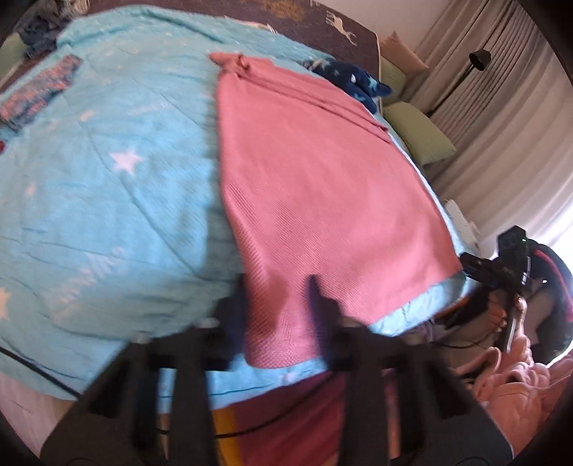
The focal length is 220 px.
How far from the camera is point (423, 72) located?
110.3 centimetres

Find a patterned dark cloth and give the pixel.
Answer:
(37,95)

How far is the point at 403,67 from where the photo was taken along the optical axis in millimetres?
1112

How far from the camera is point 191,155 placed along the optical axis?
155mm

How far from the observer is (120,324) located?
82 mm

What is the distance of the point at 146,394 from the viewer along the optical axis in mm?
45

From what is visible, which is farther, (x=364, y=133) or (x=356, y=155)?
(x=364, y=133)

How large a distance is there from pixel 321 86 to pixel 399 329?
0.513 meters

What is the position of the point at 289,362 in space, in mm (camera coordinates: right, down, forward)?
(7, 72, 101)

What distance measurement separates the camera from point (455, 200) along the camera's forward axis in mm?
1041

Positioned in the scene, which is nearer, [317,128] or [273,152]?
[273,152]

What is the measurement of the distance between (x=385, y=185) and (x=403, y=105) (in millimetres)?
1433

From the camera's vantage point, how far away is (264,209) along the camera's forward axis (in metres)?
0.149

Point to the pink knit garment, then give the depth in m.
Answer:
[314,200], 0.176 m

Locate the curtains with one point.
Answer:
[501,118]

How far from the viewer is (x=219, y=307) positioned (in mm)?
90

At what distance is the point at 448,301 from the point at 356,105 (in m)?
0.465

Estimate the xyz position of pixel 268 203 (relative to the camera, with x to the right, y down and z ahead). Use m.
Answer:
(-0.006, -0.016, 0.154)

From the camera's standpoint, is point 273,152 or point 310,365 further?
point 273,152

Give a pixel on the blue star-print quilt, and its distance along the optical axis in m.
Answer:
(107,200), 0.111 m

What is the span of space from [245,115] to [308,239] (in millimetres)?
148
